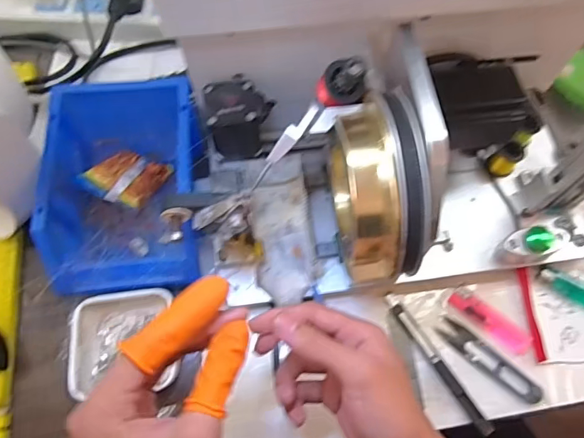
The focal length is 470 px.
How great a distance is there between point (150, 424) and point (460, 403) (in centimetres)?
27.1

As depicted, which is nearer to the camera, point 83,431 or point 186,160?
point 83,431

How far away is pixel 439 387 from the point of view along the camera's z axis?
1.309 ft

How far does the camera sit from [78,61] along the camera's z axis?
52.2cm

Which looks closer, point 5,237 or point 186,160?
point 186,160

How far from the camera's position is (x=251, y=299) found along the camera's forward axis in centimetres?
41.4

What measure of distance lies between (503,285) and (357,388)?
239 mm

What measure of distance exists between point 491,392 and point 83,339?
0.348 meters

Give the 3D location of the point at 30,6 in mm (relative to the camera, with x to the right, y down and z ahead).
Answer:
(-287, -234, 536)

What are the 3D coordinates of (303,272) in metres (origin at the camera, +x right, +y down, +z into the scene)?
(0.011, 0.048, 0.417)

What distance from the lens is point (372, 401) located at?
26.5 cm

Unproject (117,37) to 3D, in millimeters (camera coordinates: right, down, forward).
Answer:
(-179, -187, 498)

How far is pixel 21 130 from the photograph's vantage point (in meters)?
0.383

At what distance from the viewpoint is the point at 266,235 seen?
43.3cm

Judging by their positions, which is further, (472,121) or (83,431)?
(472,121)

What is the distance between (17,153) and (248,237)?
7.68 inches

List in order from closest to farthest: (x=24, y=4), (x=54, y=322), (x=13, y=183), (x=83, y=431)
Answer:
(x=83, y=431) < (x=13, y=183) < (x=54, y=322) < (x=24, y=4)

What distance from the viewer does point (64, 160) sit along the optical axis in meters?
0.422

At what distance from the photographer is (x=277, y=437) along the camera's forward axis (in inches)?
15.66

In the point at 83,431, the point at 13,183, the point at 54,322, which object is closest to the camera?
the point at 83,431

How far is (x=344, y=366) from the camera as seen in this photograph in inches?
10.76

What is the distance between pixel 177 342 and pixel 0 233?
301mm

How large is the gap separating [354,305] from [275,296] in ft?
0.245
